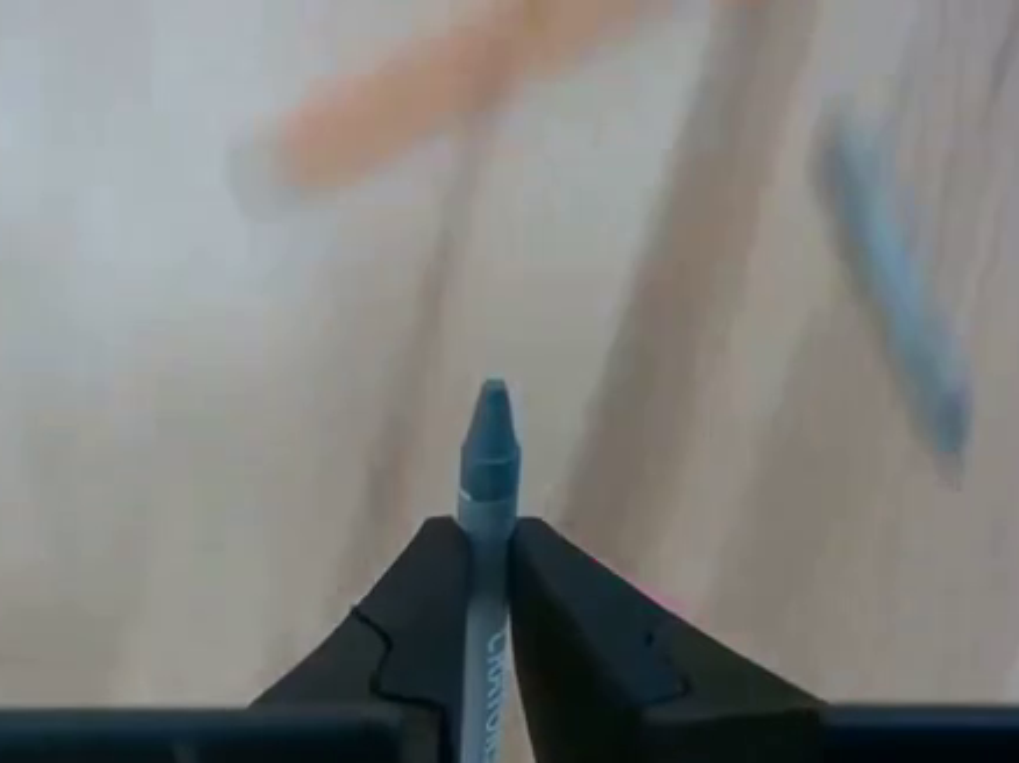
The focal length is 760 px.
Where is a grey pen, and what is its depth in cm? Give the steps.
Pixel: (859, 175)
Edge pixels: (833, 117), (960, 457)
Size in the image = sqrt((960 - 833)^2 + (457 - 117)^2) = 363 px
True size: about 9.3 cm
Depth = focal length * true size / size in the image = 760 * 9.3 / 363 = 19.5 cm
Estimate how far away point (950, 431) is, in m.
0.19
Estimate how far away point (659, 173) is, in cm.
17.5
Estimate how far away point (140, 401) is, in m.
0.17
